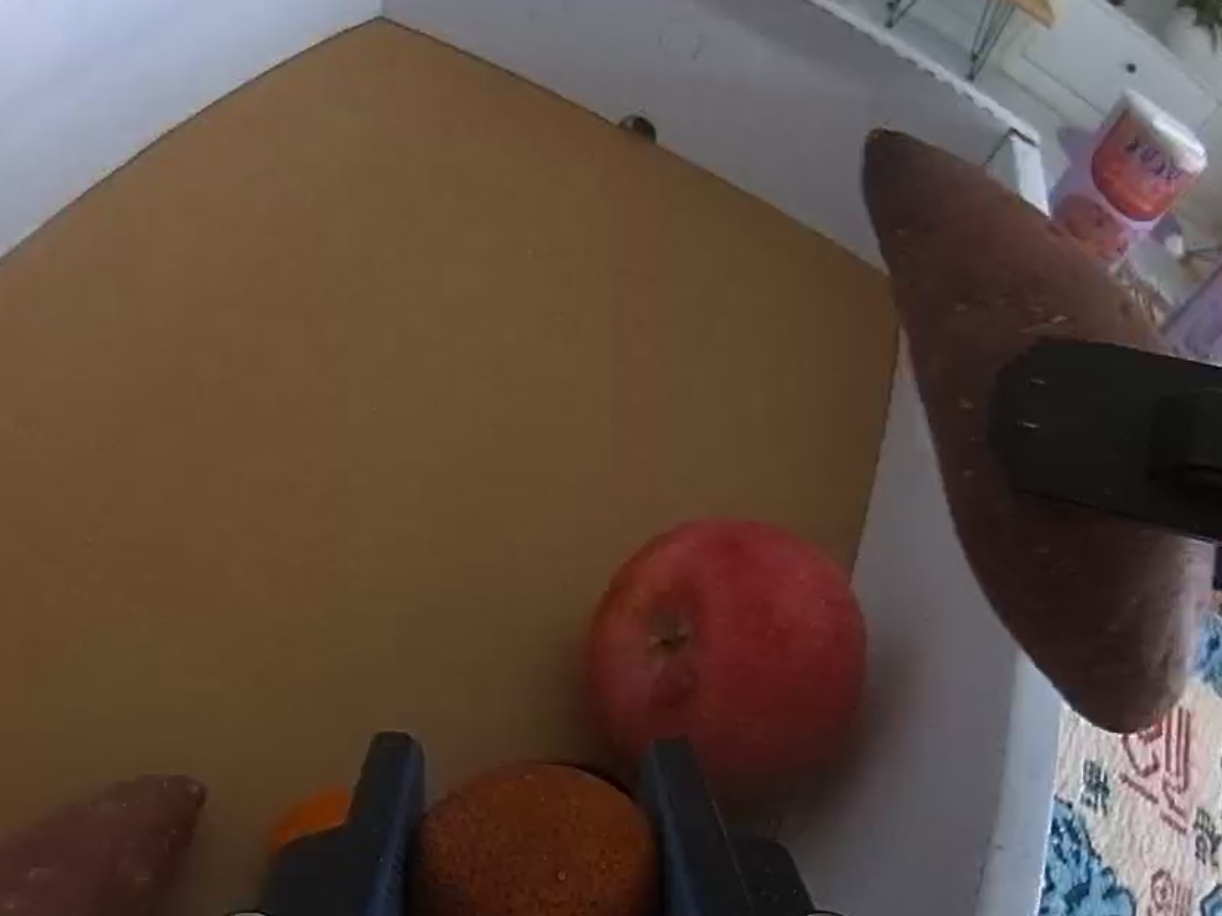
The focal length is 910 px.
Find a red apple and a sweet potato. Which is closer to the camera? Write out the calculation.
Red apple: at (730, 634), depth ≈ 19.5 cm
Sweet potato: at (49, 907), depth ≈ 14.4 cm
Compare the depths: 14.4 < 19.5
Closer to the camera: sweet potato
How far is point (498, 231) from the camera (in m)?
0.330
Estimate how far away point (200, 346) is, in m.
0.264
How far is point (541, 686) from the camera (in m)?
0.239
